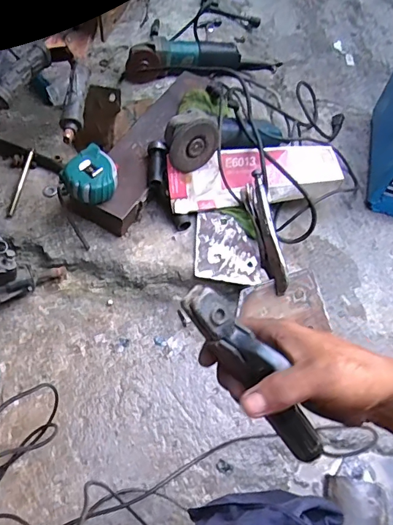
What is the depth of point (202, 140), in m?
0.755
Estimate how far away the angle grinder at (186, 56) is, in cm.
98.5
